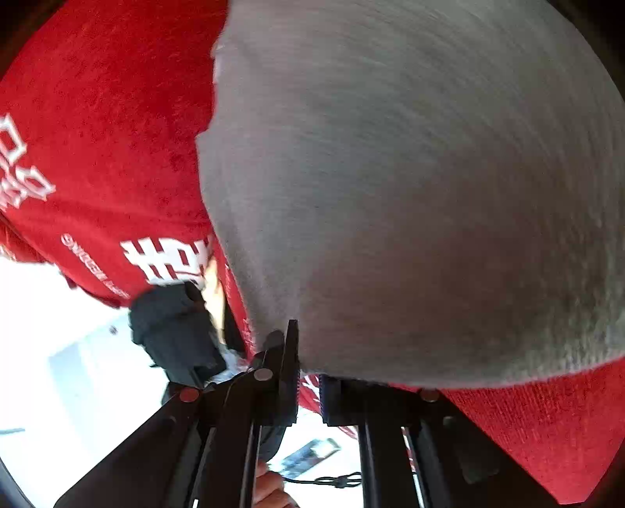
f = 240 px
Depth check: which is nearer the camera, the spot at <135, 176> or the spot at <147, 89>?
The spot at <147, 89>

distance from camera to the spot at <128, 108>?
~16.7 cm

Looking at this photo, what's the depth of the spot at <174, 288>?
~70.5 cm

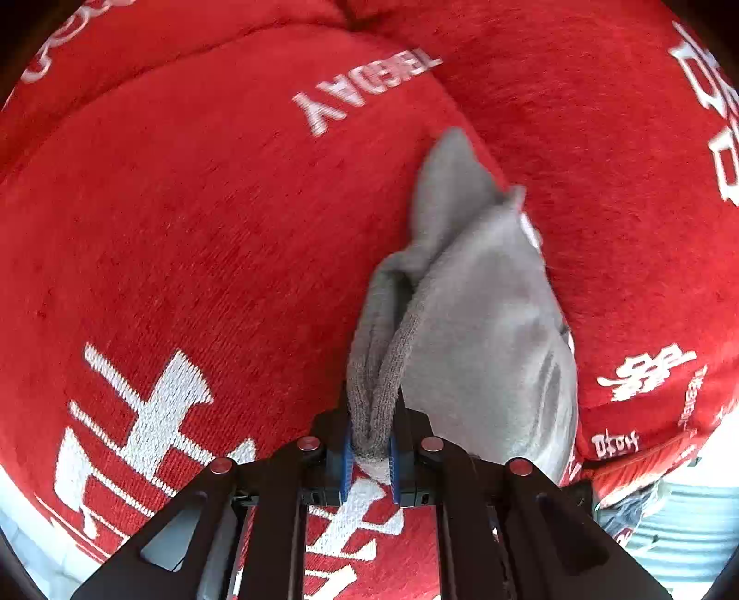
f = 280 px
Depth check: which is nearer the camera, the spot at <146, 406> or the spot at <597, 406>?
The spot at <146, 406>

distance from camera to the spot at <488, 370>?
~18.1 cm

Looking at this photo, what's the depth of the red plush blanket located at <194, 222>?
~9.7 cm

